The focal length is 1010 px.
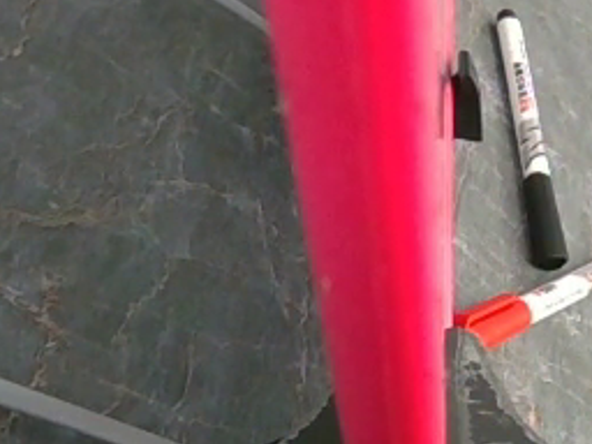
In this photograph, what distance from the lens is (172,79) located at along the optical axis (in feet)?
0.937

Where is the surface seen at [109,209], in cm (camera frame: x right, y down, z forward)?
(-4.3, -0.3, 24.7)

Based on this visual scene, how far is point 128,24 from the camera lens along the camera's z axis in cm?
28.7

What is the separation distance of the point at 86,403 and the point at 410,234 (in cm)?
16.8

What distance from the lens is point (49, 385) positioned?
0.698 ft

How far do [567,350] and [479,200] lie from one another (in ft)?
0.203

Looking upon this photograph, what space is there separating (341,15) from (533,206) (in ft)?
1.080

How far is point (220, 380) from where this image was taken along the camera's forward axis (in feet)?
0.790

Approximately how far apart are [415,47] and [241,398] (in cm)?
19.6

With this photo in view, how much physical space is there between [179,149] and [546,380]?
14.4cm

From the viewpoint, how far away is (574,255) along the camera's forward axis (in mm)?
380

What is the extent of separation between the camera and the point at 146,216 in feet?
0.831

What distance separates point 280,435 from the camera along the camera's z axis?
0.243 m

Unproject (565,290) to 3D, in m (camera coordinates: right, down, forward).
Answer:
(0.096, 0.024, 0.347)

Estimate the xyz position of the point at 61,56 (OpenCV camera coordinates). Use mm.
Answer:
(-58, -42, 264)

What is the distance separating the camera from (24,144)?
0.242 metres

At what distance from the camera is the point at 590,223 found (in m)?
0.402
